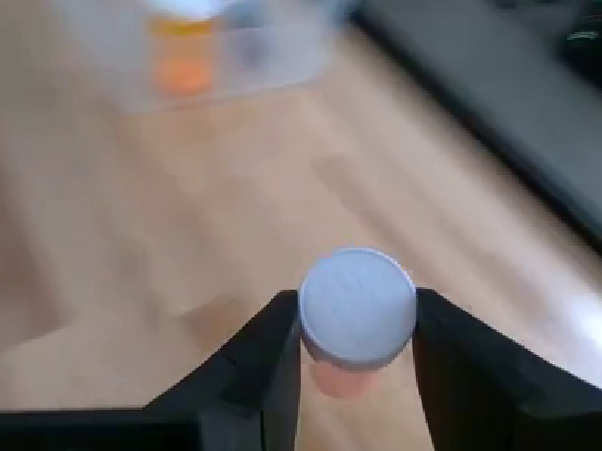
The picture puts pixel (583,273) at a depth of 317 mm.
Looking at pixel (368,324) and pixel (503,386), what sits nearer the lens is pixel (503,386).
Looking through the camera, pixel (372,367) is about 99 mm away.
Along the camera's viewing axis, pixel (503,215) is 332 mm out.
The distance between the camera and pixel (98,380) comes out to 212 mm.
The distance from pixel (297,31) to pixel (583,273) is 260 mm.
